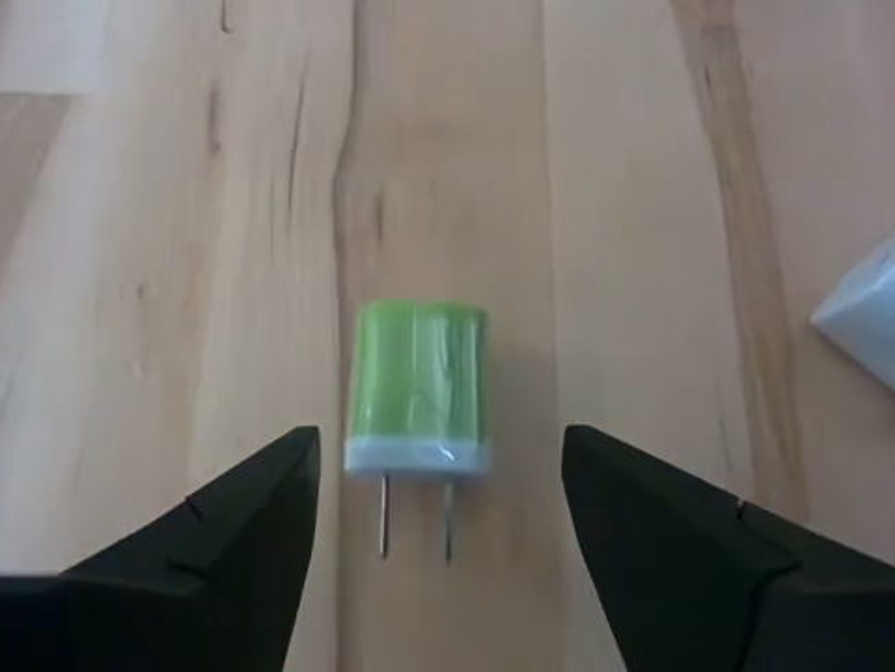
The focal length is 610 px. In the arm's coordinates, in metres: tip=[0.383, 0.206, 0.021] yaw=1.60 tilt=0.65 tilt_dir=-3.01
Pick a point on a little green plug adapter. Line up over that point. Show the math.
Little green plug adapter: pixel (424, 391)
Where the gripper would land: (447, 447)
Error right in the picture ≈ -0.004 m
Error up in the picture ≈ 0.011 m
Picture right, in the arm's axes = (cos(yaw), sin(yaw)) = (cos(1.60), sin(1.60)) = (-0.029, 1.000)
Picture up, in the arm's axes = (-sin(yaw), cos(yaw)) = (-1.000, -0.029)
Move = error right · picture right + error up · picture up = -0.004 · (-0.029, 1.000) + 0.011 · (-1.000, -0.029) = (-0.011, -0.004) m
Goal = tip + move = (0.383, 0.206) + (-0.011, -0.004) = (0.372, 0.202) m
Length of the move = √((-0.011)² + (-0.004)²) = 0.012 m
Already lined up (within 0.02 m)? 0.012 < 0.02, so yes
